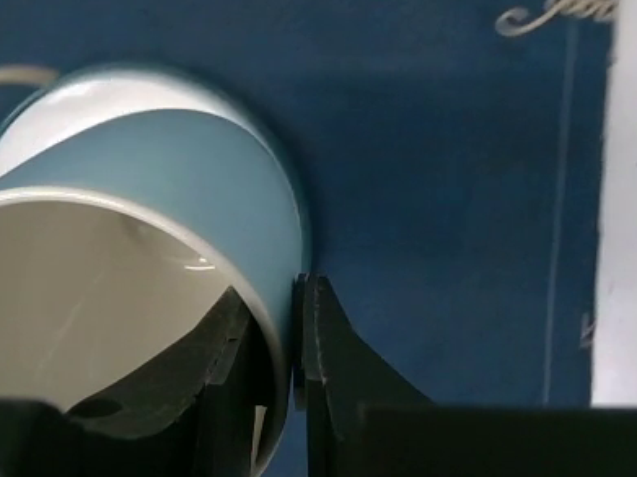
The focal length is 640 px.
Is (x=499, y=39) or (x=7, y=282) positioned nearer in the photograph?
(x=7, y=282)

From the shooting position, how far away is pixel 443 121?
304mm

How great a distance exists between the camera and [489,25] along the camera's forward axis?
29.0cm

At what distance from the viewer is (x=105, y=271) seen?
0.606 ft

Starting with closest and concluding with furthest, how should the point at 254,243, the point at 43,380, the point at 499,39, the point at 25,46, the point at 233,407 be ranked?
the point at 233,407 < the point at 254,243 < the point at 43,380 < the point at 499,39 < the point at 25,46

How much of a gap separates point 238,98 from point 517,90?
0.133 meters

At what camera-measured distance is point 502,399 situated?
33.6cm

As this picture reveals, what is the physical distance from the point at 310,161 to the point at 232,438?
0.744 feet

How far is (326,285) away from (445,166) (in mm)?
186

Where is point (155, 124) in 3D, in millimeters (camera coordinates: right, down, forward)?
(-42, -29, 163)

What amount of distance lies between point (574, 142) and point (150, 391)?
0.877ft

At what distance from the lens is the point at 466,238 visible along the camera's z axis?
31.7 cm

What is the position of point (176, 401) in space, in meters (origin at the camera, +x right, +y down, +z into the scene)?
(-0.017, 0.020, 0.079)

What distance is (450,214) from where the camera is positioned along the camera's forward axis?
12.39 inches

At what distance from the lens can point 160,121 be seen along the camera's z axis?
0.554 ft

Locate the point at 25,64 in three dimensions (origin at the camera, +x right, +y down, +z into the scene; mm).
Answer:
(-150, -89, 318)

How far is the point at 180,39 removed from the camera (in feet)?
1.006

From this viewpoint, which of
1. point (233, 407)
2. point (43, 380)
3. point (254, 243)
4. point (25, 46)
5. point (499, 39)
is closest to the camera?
point (233, 407)

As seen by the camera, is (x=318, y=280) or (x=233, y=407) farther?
(x=318, y=280)

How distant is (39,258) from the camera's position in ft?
0.533

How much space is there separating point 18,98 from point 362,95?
0.581ft

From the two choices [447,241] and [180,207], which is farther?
[447,241]

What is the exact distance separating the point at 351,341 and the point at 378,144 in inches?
8.56
